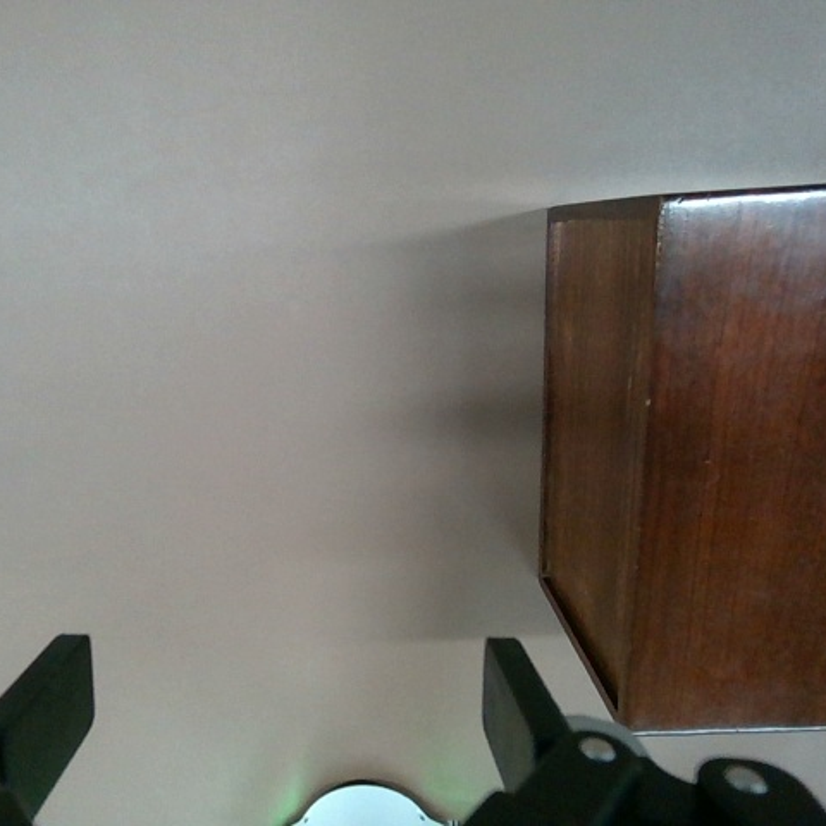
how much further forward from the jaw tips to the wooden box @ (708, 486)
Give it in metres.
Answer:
Around 0.229 m to go.
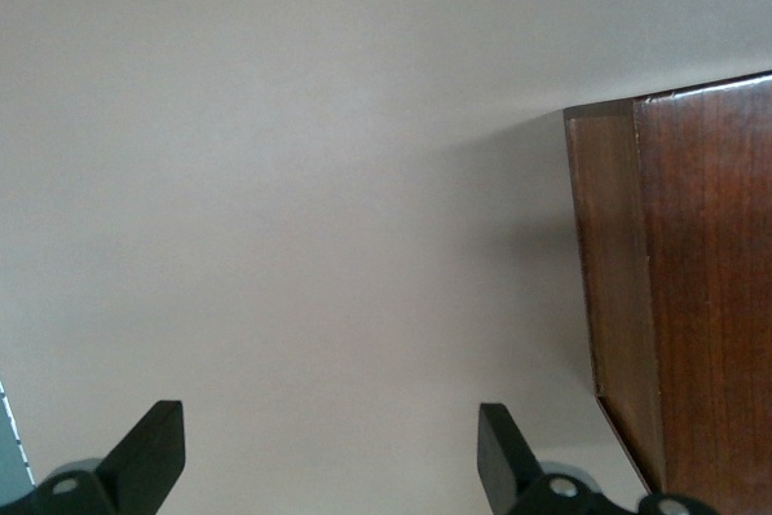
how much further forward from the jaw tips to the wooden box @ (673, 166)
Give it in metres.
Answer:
Around 0.185 m to go.
